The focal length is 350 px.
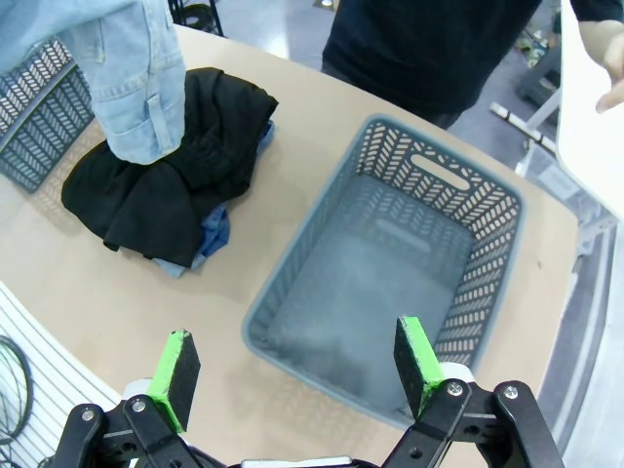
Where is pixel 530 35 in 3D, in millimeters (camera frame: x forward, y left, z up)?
(2054, -1712, 1623)

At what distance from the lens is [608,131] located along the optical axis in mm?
634

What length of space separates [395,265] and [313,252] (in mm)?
111

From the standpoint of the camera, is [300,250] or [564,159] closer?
[300,250]

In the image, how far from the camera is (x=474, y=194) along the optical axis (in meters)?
0.425

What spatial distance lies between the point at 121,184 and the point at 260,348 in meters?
0.274

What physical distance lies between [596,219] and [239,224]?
2.937 ft

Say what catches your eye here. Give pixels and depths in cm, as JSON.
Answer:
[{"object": "hanging denim", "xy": [137, 88], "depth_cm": 24.2}]

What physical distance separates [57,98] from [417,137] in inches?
20.82

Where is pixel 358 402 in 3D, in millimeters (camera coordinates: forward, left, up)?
(312, -44, -151)

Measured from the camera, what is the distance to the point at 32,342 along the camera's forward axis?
394 millimetres

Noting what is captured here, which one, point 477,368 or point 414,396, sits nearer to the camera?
point 414,396

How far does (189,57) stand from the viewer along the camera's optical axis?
1.892ft

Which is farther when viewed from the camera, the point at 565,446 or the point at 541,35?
the point at 541,35

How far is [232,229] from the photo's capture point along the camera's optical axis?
0.472m

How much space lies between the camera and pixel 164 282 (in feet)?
1.449

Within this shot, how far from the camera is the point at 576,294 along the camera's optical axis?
141.8 centimetres

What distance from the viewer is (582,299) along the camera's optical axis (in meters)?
1.413
